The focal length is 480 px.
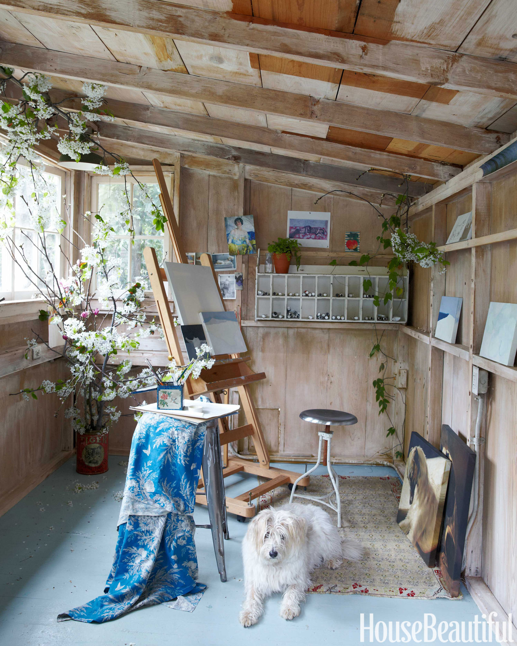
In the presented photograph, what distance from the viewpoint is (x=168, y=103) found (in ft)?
9.61

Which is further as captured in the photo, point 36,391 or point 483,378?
point 36,391

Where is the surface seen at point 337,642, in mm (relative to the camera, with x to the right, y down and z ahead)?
(335, 1351, 2018)

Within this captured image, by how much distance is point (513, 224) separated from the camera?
2105mm

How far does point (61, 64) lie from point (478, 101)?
2.08m

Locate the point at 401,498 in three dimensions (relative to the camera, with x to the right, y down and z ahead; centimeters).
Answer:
(93, 114, 311)

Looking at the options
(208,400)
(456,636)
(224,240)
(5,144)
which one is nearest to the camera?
(456,636)

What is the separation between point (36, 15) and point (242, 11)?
0.87m

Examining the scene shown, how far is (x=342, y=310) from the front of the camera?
3.91m

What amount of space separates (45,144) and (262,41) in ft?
7.52

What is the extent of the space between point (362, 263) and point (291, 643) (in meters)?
2.69

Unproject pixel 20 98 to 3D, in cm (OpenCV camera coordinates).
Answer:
(-144, -136, 289)

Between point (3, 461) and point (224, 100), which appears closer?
point (224, 100)

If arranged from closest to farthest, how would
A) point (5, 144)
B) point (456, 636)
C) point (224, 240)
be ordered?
point (456, 636) → point (5, 144) → point (224, 240)

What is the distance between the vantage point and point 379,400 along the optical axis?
12.9ft

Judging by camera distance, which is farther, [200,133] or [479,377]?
[200,133]

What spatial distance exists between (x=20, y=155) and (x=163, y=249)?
1.43 m

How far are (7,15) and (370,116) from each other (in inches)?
68.6

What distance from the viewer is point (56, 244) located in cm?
379

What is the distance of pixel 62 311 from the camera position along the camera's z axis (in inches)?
143

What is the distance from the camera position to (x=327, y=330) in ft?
13.1

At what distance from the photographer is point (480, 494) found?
2.36m

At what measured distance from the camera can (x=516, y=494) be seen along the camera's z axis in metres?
2.02
